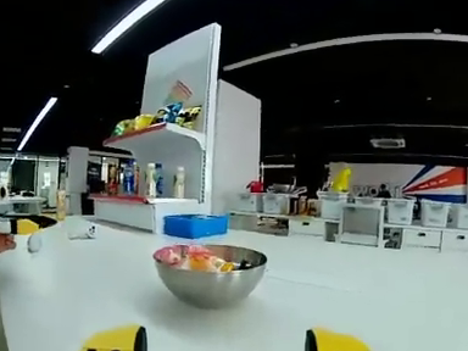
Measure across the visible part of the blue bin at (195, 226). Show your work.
Actual span ~ 32.0 cm
Edges: (163, 226), (228, 226)
Apparent span = 228 - 163 = 65 px
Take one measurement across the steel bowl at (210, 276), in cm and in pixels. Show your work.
Actual span ~ 16.0 cm
Edges: (160, 276), (261, 276)
Apparent span = 261 - 160 = 101 px
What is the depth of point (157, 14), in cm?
217.8
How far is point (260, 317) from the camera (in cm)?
39.5
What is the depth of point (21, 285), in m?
0.382
